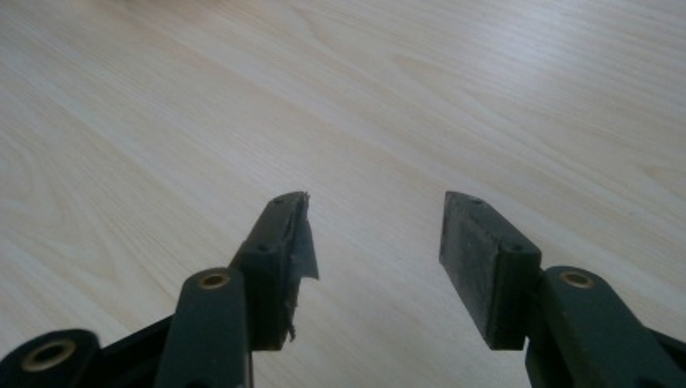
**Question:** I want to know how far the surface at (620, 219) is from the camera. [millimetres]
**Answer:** 163

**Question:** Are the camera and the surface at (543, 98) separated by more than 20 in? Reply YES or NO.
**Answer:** NO

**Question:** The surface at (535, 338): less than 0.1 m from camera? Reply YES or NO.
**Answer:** YES

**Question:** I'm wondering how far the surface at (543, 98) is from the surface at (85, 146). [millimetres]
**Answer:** 265

